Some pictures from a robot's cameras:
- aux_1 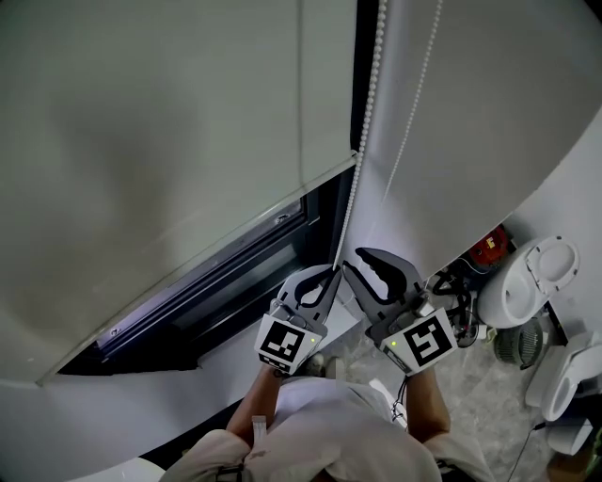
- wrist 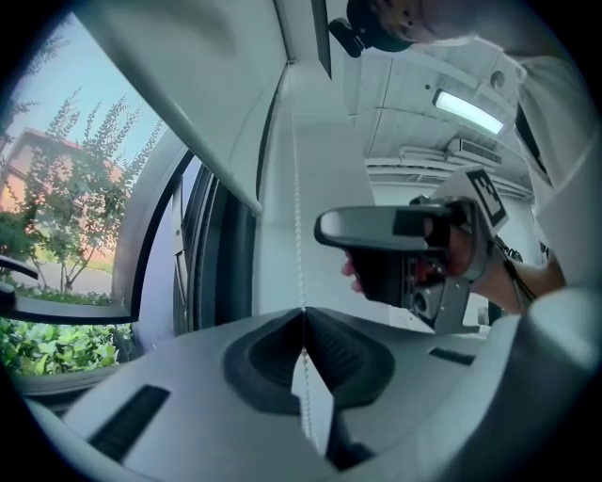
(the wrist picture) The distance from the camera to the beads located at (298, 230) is 25 cm.
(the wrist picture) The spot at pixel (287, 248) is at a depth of 25 cm.
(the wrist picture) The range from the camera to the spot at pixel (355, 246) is 11 cm.
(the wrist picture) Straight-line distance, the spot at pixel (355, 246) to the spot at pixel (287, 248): 16 cm.
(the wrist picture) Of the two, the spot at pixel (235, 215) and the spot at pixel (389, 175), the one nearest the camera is the spot at pixel (235, 215).
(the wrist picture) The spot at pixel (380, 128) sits 139 cm from the camera.
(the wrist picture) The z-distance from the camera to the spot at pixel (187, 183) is 27 cm.
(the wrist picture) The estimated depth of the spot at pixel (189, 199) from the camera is 27 cm.
